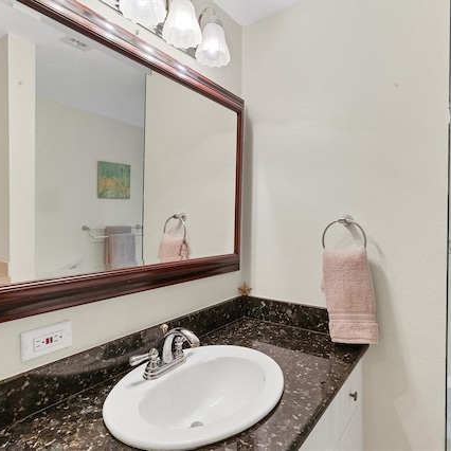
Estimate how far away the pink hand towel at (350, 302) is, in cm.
126.6
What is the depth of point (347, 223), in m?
1.361
